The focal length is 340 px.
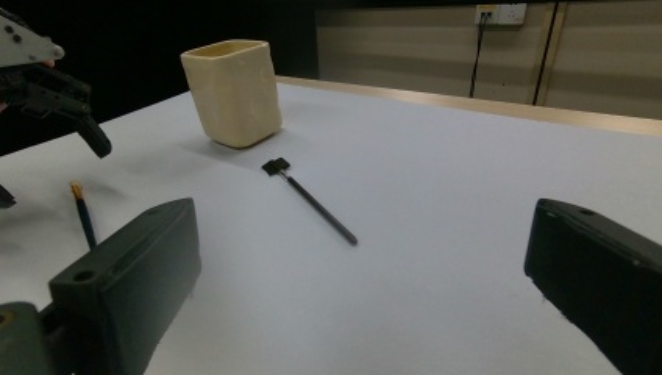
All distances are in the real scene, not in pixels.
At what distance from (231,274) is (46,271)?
0.512 feet

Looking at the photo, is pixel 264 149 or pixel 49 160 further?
pixel 49 160

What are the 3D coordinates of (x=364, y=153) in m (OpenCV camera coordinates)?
(0.037, -0.036, 0.370)

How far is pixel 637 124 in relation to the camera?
0.397 metres

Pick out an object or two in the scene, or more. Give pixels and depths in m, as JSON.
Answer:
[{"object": "cup", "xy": [233, 92], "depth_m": 0.372}]

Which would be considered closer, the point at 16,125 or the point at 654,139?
the point at 654,139

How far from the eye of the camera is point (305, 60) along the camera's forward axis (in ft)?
4.624

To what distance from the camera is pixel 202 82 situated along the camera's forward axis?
0.374 metres

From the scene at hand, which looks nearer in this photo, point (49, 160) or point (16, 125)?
point (49, 160)

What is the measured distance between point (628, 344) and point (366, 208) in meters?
0.226

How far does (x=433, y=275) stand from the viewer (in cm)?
22.1

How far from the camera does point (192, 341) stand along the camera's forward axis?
7.87 inches

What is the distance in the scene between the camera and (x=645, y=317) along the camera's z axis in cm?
6.1

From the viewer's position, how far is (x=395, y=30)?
1484 mm

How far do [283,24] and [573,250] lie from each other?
1.352 meters

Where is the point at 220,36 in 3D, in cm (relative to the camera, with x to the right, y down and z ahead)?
(-34.1, -46.7, 105.3)

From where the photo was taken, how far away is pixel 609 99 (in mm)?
1210

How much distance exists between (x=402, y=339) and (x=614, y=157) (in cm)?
28.0
